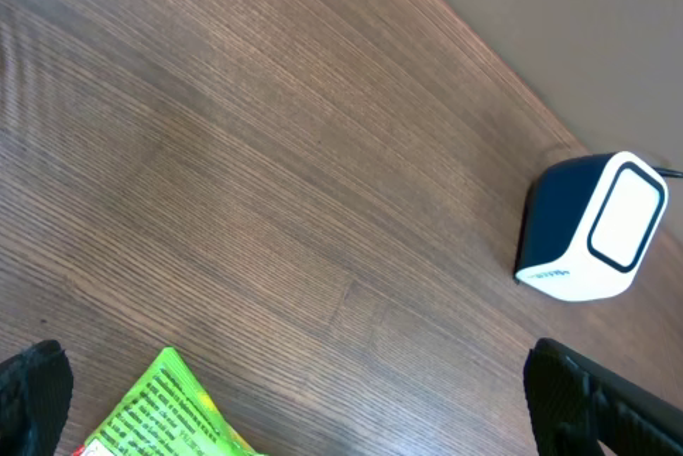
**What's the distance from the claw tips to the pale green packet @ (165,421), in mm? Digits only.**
170

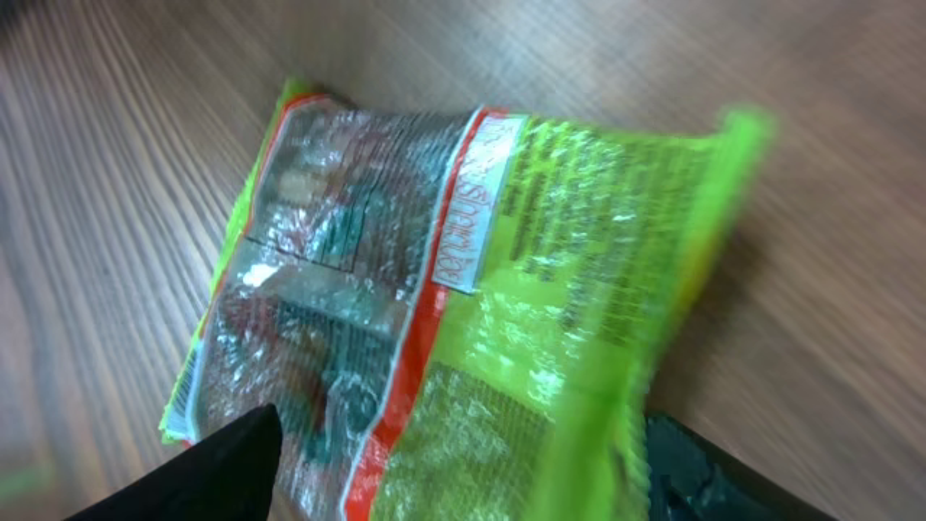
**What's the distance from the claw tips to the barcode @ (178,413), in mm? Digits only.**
114

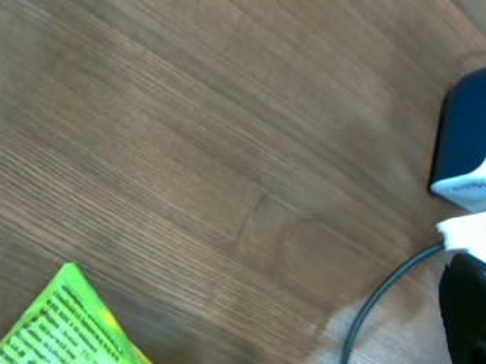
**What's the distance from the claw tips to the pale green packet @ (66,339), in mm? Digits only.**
170

